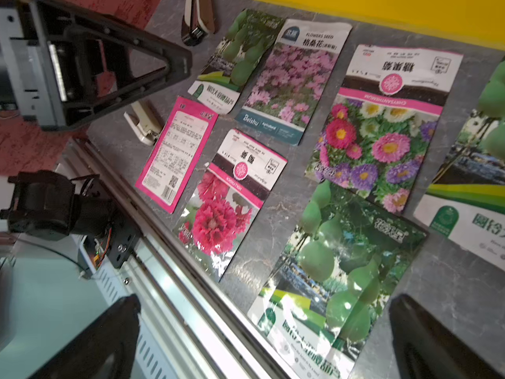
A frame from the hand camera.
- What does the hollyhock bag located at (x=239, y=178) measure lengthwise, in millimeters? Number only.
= 176
